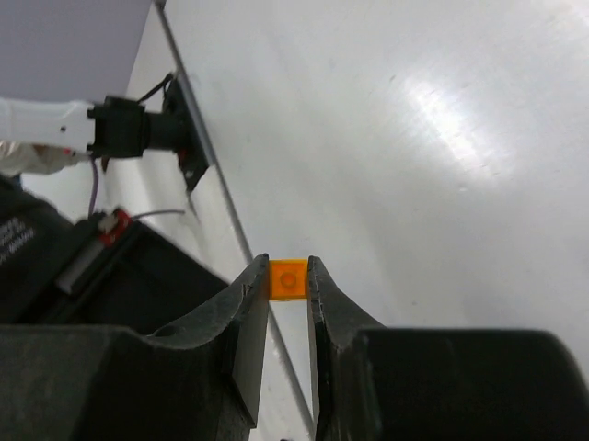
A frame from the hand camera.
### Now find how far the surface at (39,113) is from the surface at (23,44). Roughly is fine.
About 370 mm

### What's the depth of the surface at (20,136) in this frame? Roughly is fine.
About 437 mm

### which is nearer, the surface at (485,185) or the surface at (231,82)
The surface at (485,185)

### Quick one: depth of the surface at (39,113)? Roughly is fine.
About 441 mm

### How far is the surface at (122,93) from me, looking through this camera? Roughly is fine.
About 849 mm

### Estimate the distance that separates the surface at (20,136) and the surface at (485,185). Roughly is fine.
About 512 mm

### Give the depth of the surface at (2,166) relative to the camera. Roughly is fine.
About 643 mm

